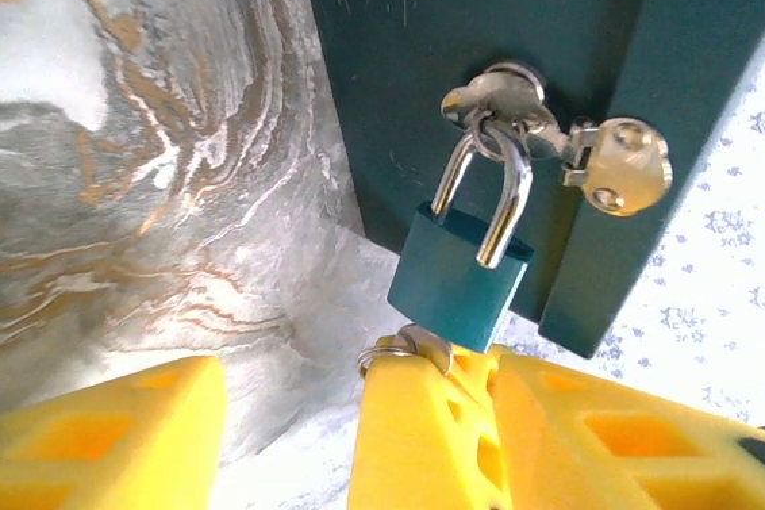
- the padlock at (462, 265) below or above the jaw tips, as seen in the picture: above
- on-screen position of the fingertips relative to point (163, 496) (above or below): above
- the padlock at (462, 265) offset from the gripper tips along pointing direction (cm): 1.9
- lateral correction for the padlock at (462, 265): right
